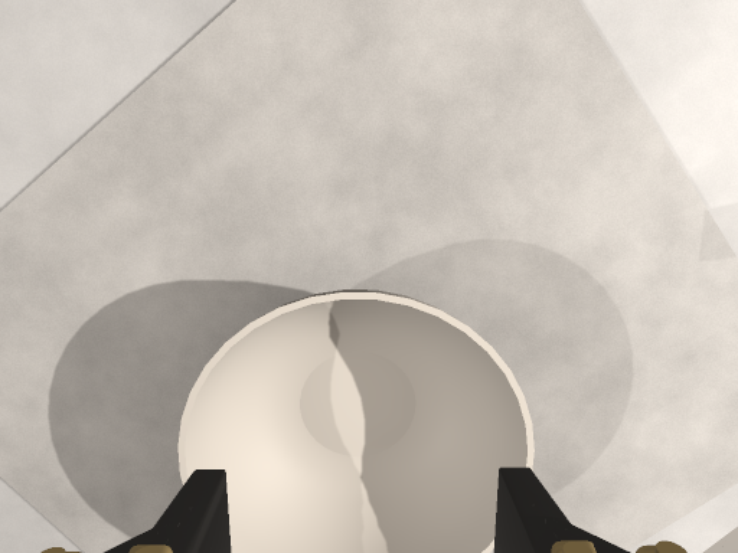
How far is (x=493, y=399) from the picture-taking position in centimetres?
25.0

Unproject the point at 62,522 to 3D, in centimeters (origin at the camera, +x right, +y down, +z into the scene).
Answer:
(-17.7, 14.2, 30.0)

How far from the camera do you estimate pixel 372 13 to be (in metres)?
0.237

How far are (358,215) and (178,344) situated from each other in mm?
118

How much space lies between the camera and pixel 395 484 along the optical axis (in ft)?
0.936

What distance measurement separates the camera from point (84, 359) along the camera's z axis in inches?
10.85

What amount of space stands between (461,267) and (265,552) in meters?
0.172

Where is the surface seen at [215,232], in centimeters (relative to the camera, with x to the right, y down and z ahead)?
(-7.7, -2.2, 26.0)

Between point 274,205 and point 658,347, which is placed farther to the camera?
point 658,347

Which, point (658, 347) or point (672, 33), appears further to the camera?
point (658, 347)

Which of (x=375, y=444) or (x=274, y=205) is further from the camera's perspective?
(x=375, y=444)

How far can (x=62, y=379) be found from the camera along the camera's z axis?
0.913 feet

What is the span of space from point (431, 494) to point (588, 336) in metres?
0.119

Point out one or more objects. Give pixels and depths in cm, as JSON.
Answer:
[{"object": "bowl", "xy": [358, 428], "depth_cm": 28.4}]

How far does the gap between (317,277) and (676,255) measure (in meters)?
0.185

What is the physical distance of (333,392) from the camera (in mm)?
278

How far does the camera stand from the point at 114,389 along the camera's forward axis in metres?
0.280

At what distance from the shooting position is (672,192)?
0.848 feet
